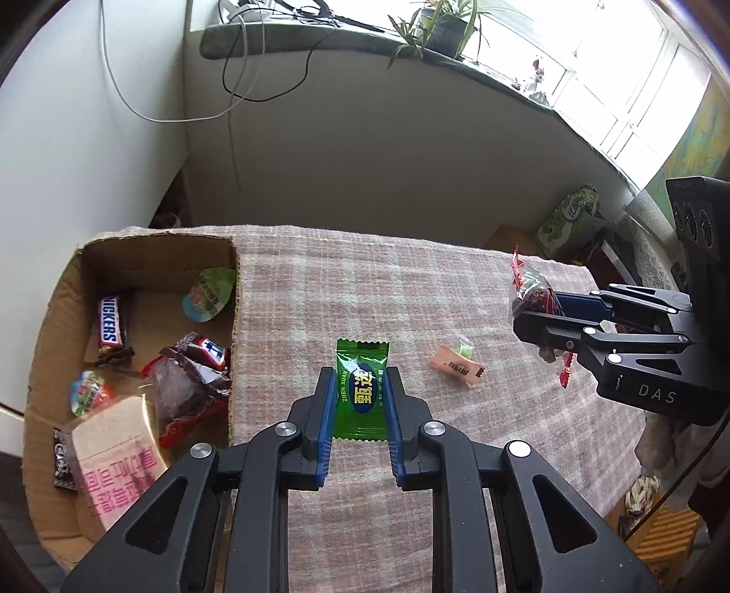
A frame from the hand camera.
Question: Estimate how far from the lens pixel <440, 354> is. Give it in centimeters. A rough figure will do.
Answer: Approximately 24 centimeters.

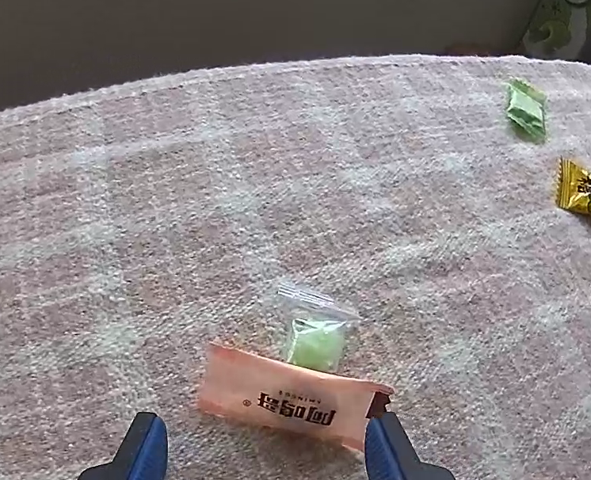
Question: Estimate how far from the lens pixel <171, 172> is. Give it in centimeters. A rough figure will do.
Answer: Approximately 17 centimeters.

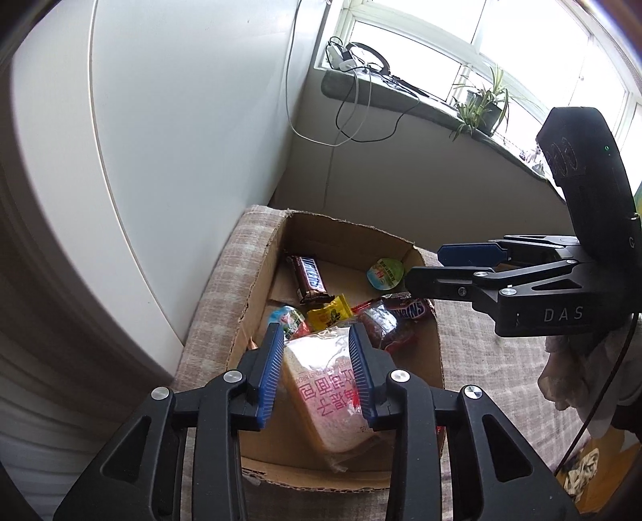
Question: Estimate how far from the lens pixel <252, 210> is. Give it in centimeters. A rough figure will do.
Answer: Approximately 36 centimeters.

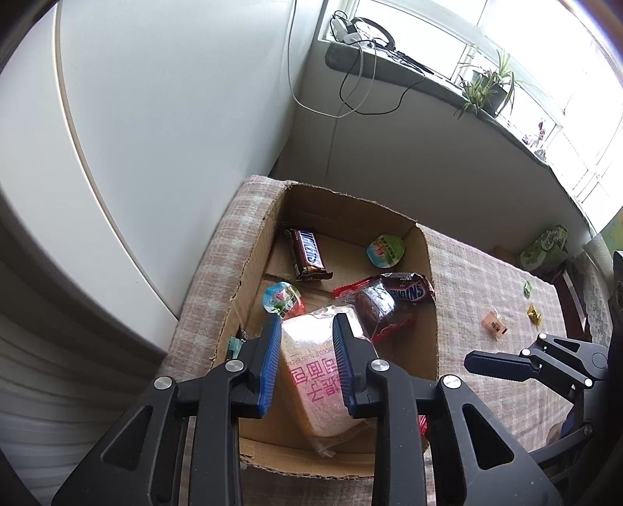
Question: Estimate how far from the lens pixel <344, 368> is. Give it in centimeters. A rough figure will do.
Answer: Approximately 8 centimeters.

